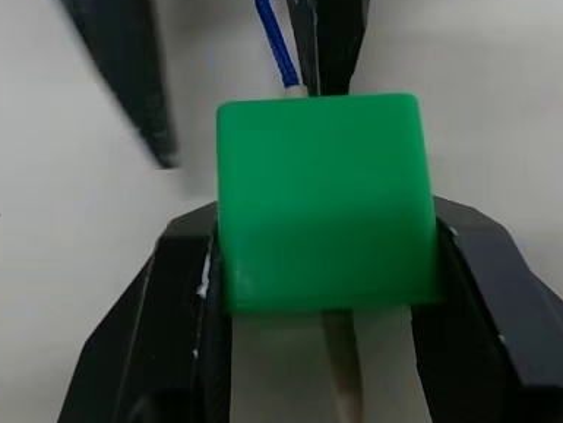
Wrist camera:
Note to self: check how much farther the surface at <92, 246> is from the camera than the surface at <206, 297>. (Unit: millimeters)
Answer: 32 millimetres.
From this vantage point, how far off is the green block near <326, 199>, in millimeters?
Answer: 75 millimetres.
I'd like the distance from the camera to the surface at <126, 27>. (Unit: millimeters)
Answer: 76 millimetres.
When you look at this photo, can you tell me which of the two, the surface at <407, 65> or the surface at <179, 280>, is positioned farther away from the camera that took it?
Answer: The surface at <407, 65>.
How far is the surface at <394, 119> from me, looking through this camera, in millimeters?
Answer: 79 millimetres.
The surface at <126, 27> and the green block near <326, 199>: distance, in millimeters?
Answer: 36 millimetres.
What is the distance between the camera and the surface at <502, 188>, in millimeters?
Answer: 98 millimetres.
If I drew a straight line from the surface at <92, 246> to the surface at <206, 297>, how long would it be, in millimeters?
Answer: 40 millimetres.
